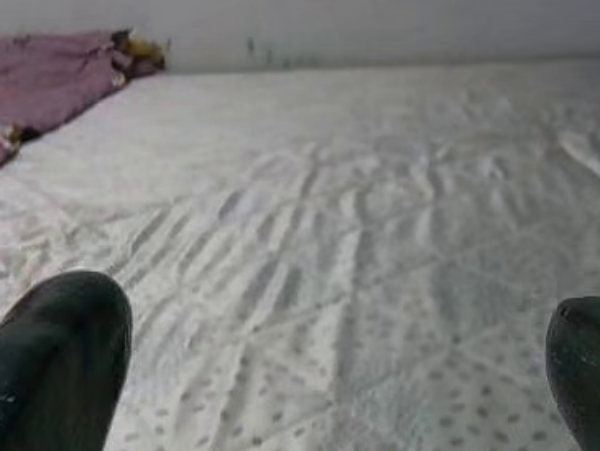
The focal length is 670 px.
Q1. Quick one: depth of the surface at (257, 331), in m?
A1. 0.471 metres.

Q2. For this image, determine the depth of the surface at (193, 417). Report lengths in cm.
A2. 38.6 centimetres.

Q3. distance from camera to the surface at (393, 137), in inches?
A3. 35.8 inches.

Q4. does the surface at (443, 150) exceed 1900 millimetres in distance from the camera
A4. Nope.

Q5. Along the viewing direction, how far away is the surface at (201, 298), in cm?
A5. 52.1 centimetres.

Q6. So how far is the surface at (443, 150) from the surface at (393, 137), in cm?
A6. 8.8 centimetres.

